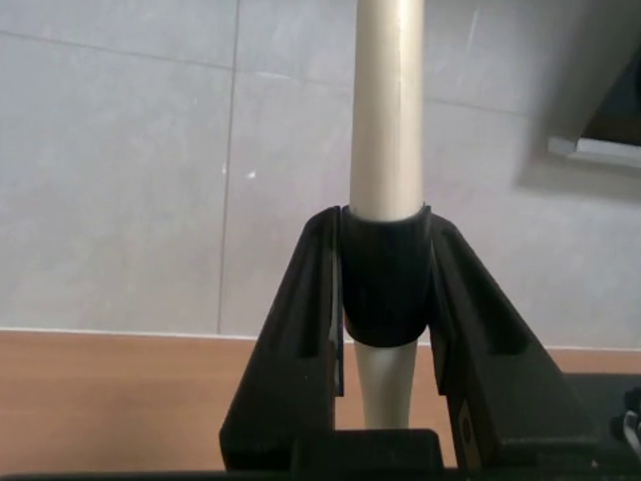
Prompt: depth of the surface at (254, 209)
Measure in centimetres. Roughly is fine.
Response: 58

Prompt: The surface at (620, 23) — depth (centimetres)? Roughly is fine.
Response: 52

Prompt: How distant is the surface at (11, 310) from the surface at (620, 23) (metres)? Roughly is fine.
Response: 0.88

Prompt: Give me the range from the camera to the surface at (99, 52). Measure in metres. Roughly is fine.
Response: 0.49

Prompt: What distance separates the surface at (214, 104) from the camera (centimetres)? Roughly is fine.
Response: 52

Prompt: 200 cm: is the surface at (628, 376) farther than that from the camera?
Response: No

